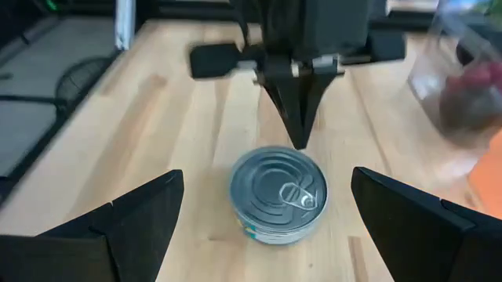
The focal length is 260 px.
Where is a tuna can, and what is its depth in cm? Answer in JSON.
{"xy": [278, 182], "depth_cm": 22.0}
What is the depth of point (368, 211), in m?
0.095
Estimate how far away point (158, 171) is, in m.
0.265
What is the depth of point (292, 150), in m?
0.236
